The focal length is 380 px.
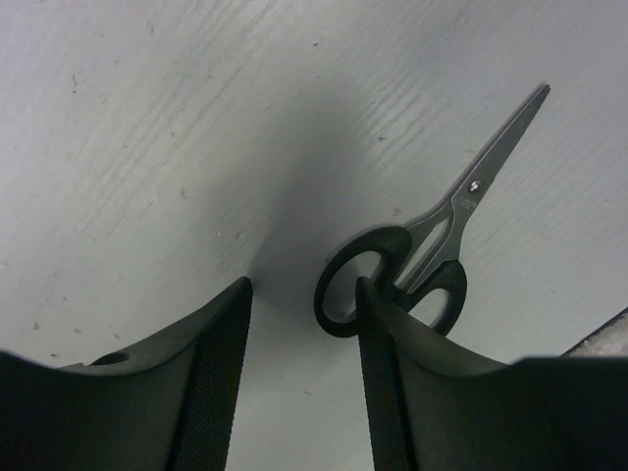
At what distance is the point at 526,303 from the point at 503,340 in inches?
0.77

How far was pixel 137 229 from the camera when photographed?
0.456ft

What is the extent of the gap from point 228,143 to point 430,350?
0.091 meters

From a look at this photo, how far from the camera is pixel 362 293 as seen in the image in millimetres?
125

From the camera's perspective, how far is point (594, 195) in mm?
141

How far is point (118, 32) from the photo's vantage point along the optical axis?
0.113 metres

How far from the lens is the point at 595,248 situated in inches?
5.91

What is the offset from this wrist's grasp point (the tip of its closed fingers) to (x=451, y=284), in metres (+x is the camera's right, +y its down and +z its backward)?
(0.061, -0.006, -0.004)

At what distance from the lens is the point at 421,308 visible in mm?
157

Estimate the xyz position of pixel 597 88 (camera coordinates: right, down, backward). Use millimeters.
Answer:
(92, -50, -125)

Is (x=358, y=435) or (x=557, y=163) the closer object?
(x=557, y=163)

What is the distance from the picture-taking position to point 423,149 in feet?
0.431

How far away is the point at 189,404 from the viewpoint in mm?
77

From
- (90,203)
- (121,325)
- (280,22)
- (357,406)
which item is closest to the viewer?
(280,22)

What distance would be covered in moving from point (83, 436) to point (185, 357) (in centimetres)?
2.9

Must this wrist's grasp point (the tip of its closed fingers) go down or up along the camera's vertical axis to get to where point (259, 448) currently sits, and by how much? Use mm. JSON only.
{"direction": "down", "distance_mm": 80}

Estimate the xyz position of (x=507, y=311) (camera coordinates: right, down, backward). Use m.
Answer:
(0.079, 0.031, -0.161)

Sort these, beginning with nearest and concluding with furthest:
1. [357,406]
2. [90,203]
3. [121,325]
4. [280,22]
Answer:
[280,22]
[90,203]
[121,325]
[357,406]

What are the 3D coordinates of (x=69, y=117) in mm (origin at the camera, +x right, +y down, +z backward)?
(-81, -39, -122)

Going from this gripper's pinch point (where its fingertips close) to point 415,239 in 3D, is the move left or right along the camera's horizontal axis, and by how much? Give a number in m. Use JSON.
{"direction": "right", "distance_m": 0.044}

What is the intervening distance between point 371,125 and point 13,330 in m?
0.164

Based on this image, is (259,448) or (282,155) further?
(259,448)

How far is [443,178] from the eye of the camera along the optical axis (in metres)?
0.136

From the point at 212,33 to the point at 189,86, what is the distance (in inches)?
0.68

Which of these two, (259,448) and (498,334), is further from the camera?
(259,448)

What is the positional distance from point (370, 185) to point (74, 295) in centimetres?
12.3

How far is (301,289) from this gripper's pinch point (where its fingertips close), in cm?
0.6
